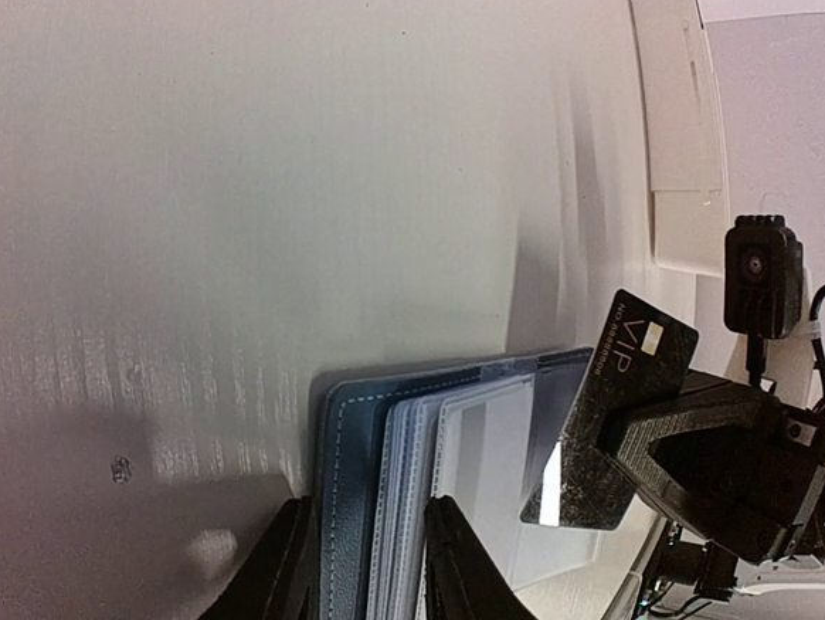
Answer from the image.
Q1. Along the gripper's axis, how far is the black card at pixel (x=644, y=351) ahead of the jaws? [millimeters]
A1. It's 62 mm.

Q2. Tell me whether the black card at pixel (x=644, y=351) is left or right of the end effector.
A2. That's right.

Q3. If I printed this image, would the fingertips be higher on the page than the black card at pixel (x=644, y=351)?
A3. No.

